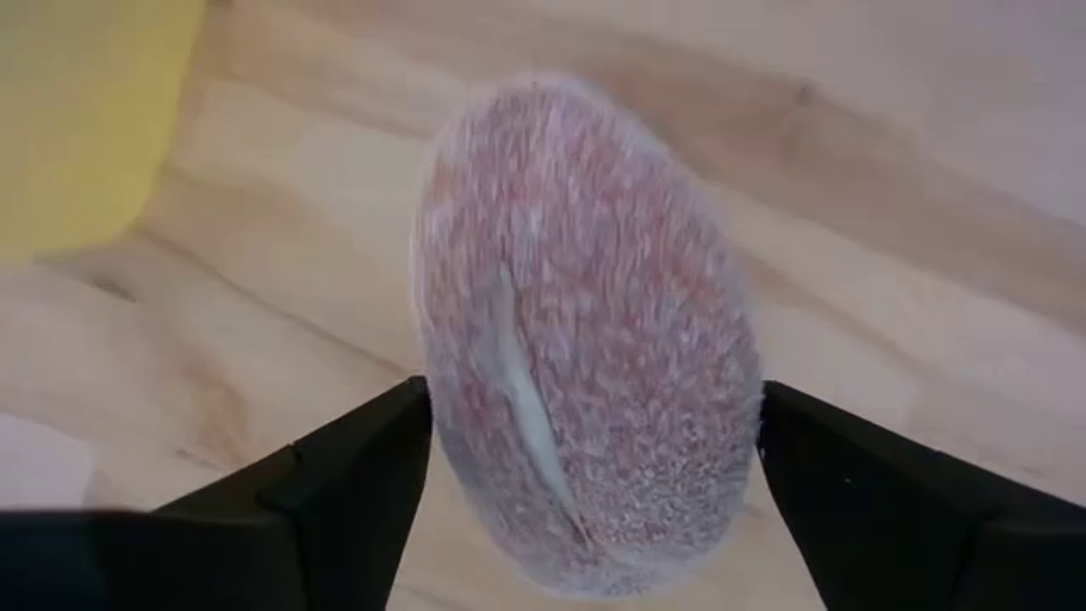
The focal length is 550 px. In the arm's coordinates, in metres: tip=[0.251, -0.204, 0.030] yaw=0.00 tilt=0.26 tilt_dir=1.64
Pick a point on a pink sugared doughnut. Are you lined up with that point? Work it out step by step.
Pink sugared doughnut: pixel (586, 331)
Spot straight below the gripper: (596, 401)
Gap right in the picture ≈ -0.003 m
Gap up in the picture ≈ 0.016 m
Picture right, in the arm's axes = (cos(yaw), sin(yaw)) = (cos(0.00), sin(0.00)) = (1.000, 0.000)
Picture up, in the arm's axes = (-sin(yaw), cos(yaw)) = (0.000, 1.000)
Move = gap right * picture right + gap up * picture up = -0.003 * (1.000, 0.000) + 0.016 * (0.000, 1.000) = (-0.003, 0.016) m
New position = tip + move = (0.251, -0.204) + (-0.003, 0.016) = (0.248, -0.188) m
Length of the move = sqrt((-0.003)^2 + 0.016^2) = 0.016 m
Lined up (within 0.02 m)? 0.016 < 0.02, so yes
